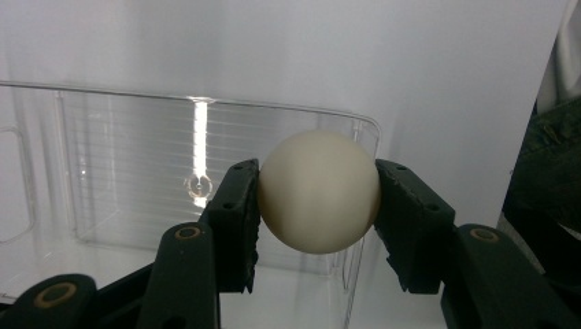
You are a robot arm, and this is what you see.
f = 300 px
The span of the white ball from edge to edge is 35 mm.
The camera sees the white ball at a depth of 78 mm.
